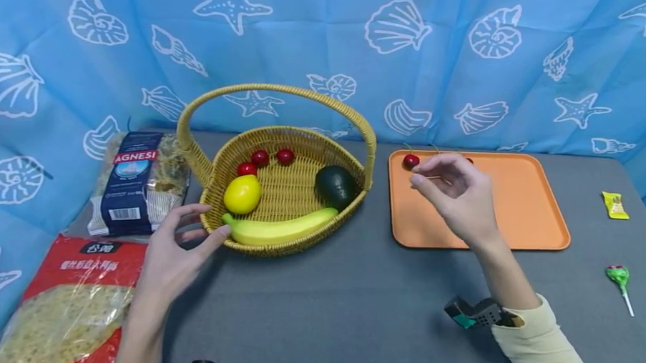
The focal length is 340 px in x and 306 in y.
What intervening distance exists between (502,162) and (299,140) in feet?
1.286

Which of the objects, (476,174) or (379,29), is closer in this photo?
(476,174)

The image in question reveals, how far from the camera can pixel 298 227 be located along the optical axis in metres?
0.541

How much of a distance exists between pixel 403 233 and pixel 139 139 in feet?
1.631

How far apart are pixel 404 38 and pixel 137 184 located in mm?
493

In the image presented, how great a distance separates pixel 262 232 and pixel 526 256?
0.423m

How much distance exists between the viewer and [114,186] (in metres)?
0.597

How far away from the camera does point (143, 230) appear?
0.597 metres

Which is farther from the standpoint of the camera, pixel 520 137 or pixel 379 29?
pixel 520 137

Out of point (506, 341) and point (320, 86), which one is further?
point (320, 86)

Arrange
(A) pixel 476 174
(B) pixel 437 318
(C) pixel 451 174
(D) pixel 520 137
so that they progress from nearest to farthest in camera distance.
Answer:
(A) pixel 476 174, (C) pixel 451 174, (B) pixel 437 318, (D) pixel 520 137

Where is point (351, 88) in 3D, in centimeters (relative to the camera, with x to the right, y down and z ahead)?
(5.0, -18.2, 58.3)

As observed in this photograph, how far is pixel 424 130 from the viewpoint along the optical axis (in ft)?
2.101

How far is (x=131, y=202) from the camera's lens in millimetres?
585

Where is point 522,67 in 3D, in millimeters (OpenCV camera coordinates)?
(315, -201, 487)

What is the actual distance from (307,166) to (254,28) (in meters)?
0.280

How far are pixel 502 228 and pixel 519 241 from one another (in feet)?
0.117

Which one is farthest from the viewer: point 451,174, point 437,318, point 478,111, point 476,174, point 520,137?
point 520,137

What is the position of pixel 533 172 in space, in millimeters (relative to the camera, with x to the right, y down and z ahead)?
(401, -17, 604)

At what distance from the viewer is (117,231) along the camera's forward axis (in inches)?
23.68

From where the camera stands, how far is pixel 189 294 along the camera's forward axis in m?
0.543

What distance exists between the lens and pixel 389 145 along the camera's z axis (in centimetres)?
67.4

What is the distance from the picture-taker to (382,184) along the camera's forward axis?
63.2 centimetres
